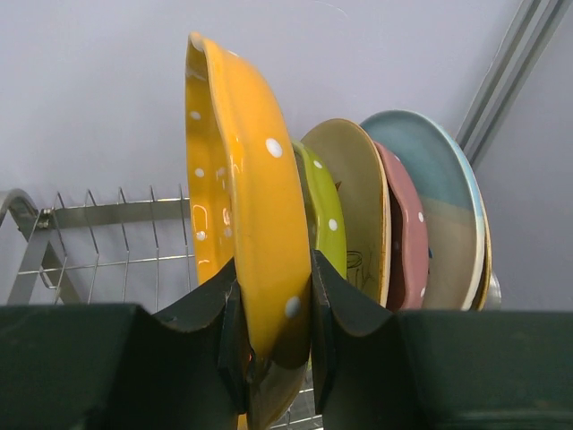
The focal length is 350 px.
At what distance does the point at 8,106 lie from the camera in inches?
11.14

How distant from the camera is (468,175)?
21.7 cm

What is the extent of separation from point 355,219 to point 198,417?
18.8cm

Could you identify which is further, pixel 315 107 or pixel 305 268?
pixel 315 107

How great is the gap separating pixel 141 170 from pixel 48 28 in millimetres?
139

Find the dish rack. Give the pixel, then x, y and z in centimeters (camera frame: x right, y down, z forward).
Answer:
[98, 232], at (-21.3, 2.0, 39.2)

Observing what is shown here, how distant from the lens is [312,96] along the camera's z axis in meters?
0.365

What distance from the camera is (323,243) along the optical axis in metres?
0.204

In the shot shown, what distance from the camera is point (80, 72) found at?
28.3cm

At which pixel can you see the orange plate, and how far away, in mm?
[242, 179], 95 mm

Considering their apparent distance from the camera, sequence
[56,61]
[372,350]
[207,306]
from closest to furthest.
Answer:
[372,350] → [207,306] → [56,61]

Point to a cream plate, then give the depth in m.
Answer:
(354, 197), 0.243 m

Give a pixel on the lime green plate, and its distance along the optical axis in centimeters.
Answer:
(325,215), 20.9 centimeters

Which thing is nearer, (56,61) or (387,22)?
(56,61)

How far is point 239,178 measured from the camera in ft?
0.312

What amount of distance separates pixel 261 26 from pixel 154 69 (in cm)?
10.0

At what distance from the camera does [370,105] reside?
39.4 centimetres

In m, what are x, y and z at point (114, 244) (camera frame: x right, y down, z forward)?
(-0.204, 0.035, 0.410)

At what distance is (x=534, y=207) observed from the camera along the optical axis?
0.409 m

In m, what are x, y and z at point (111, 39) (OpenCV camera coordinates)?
(-0.140, -0.138, 0.275)

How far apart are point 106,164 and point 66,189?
49 millimetres
